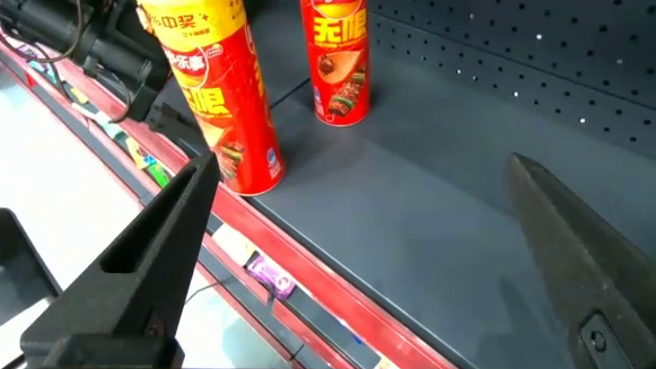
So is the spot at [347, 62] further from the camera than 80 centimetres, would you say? nope
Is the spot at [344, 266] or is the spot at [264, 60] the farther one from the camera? the spot at [264, 60]
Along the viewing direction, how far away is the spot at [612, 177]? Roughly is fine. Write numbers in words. thirty-seven centimetres
